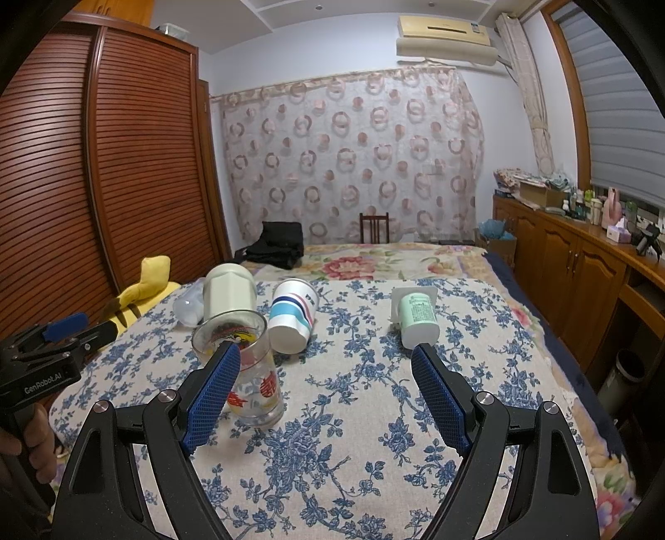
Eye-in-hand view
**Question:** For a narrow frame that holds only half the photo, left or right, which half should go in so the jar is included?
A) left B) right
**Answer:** A

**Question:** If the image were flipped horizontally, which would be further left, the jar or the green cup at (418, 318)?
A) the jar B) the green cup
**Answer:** B

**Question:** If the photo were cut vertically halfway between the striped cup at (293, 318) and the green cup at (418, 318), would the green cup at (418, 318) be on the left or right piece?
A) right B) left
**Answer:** A

